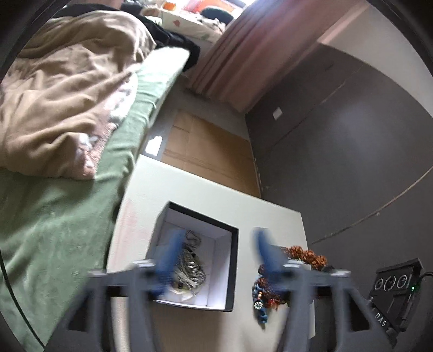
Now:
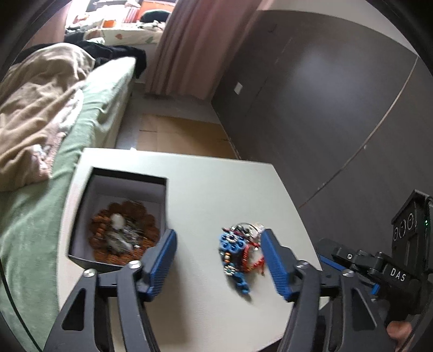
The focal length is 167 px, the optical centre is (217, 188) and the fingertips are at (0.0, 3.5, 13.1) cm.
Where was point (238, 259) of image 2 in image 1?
[264, 298]
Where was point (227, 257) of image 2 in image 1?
[259, 295]
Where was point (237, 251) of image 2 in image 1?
[268, 292]
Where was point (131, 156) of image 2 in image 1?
[183, 178]
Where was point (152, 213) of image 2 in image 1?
[207, 248]
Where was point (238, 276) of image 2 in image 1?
[263, 310]
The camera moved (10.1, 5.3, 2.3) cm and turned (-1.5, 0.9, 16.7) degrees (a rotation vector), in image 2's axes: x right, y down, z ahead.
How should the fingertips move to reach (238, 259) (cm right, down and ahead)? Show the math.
Match in image 1: (264, 298)
Lens distortion: too large to triangulate
Estimated depth ≈ 21.7 cm
Right of the camera ≈ 2.8 cm
Down from the camera ≈ 10.0 cm
Offset = (right, down, depth) - fingertips = (2.8, 10.0, 21.7) - (0.0, 3.5, 13.1) = (2.8, 6.5, 8.6) cm
Between the fingers? no
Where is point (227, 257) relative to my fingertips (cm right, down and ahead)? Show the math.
Match in image 1: (259, 295)
Lens distortion: too large to triangulate
Estimated depth ≈ 21.2 cm
Right of the camera ≈ 1.3 cm
Down from the camera ≈ 9.3 cm
Offset = (right, down, depth) - fingertips = (1.3, 9.3, 21.2) - (0.0, 3.5, 13.1) = (1.3, 5.8, 8.1) cm
Between the fingers? no
